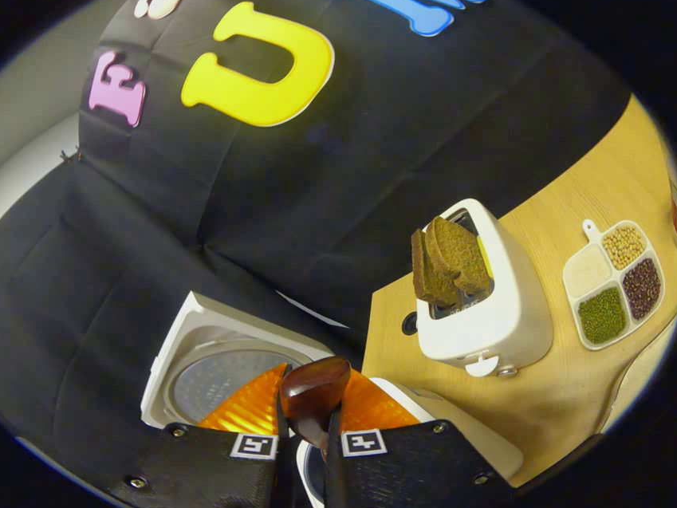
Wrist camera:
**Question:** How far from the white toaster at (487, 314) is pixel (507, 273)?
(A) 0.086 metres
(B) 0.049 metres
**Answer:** (B) 0.049 metres

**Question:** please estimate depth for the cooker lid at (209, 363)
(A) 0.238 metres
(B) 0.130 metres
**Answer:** (A) 0.238 metres

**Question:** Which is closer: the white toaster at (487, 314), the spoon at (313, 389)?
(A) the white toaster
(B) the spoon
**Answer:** (B) the spoon

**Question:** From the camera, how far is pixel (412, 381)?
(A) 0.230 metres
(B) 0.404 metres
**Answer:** (B) 0.404 metres

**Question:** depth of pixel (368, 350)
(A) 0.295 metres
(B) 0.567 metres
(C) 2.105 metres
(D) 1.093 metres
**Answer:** (B) 0.567 metres

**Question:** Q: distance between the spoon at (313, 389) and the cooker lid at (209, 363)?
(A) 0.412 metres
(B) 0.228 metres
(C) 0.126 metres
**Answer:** (B) 0.228 metres

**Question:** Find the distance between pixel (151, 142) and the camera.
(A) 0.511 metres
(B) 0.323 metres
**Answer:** (A) 0.511 metres

